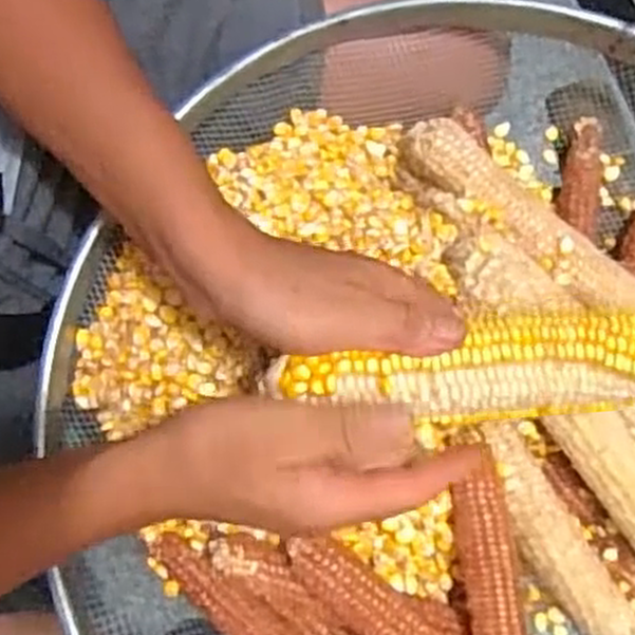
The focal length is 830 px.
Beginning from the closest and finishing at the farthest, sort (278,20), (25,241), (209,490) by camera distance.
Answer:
(209,490) → (25,241) → (278,20)

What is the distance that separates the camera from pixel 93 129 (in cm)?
37.8

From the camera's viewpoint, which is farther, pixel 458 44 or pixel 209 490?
pixel 458 44

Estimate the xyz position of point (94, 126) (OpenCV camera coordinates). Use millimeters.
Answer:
(-105, -90, 377)

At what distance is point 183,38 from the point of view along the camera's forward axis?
19.34 inches

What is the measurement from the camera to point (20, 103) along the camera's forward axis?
0.379 meters

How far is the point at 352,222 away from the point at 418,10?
0.142m

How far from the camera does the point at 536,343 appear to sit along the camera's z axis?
39.9 centimetres

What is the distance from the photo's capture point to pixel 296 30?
0.489 m

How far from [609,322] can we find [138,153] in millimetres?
236

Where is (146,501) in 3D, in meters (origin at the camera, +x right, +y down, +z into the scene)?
(-0.076, 0.079, 0.372)

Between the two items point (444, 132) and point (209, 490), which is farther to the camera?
point (444, 132)

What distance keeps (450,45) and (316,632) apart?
0.375 metres

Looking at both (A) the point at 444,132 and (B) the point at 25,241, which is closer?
(B) the point at 25,241

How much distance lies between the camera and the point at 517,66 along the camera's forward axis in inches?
39.34

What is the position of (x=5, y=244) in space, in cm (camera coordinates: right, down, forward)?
(-17.5, -4.2, 45.5)

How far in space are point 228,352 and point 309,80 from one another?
0.186 m

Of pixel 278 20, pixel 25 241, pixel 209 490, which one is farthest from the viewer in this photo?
pixel 278 20

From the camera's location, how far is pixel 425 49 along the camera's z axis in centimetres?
54.3

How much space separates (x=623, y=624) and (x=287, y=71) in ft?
1.266

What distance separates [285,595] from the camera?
0.483 meters

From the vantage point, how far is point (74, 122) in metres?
0.379

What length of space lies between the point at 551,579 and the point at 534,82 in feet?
2.204
